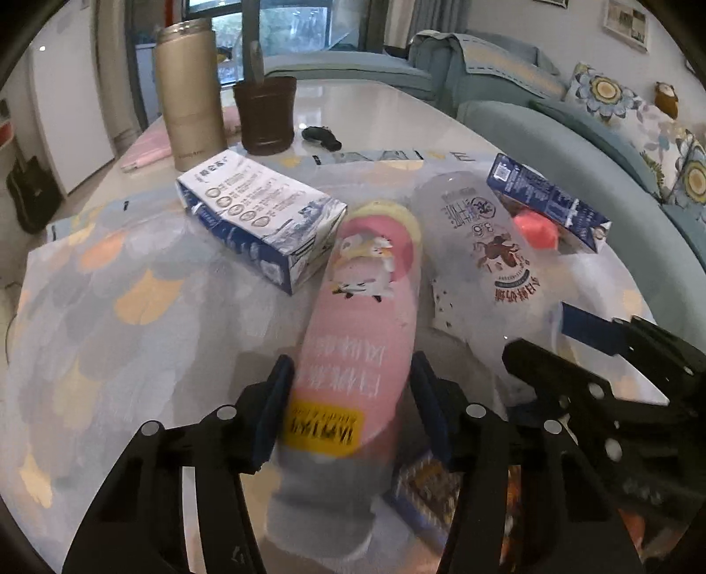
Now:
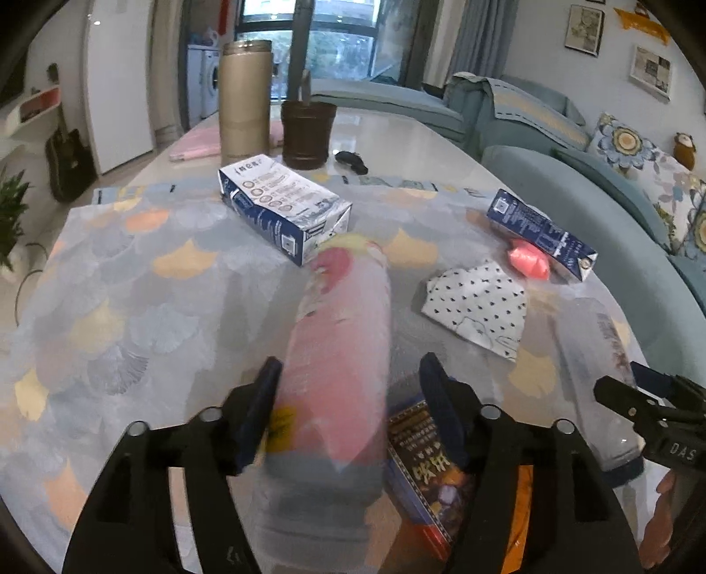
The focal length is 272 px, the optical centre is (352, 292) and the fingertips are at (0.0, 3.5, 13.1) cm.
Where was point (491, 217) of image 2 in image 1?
[492, 186]
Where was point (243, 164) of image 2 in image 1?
[204, 166]
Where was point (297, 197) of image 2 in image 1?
[275, 203]
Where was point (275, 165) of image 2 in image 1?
[244, 162]
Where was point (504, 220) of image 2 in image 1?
[507, 188]
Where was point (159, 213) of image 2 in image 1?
[114, 240]
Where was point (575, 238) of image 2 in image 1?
[586, 206]
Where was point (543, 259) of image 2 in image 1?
[550, 227]
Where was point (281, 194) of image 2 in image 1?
[255, 200]
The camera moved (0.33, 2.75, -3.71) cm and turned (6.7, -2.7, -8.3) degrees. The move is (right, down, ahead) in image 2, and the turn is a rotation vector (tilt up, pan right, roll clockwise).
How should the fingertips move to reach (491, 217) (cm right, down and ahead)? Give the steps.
Match in image 1: (492, 186)
Lens distortion: too large to triangulate
Depth by eye ≈ 25.7 cm
Right of the camera ≈ 14.9 cm
Down from the camera ≈ -8.0 cm
Offset = (right, down, depth) - fingertips = (14.9, -8.0, 25.7) - (0.0, 3.5, 13.1) = (14.9, -11.5, 12.6) cm
Is that point where the fingertips would close? no
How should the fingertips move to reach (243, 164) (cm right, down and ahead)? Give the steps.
Match in image 1: (204, 166)
Lens distortion: too large to triangulate
Depth by eye ≈ 23.1 cm
Right of the camera ≈ -10.8 cm
Down from the camera ≈ -12.6 cm
Offset = (right, down, depth) - fingertips = (-10.8, -12.6, 23.1) - (0.0, 3.5, 13.1) = (-10.8, -16.1, 10.0) cm
Is that point where the fingertips would close? no
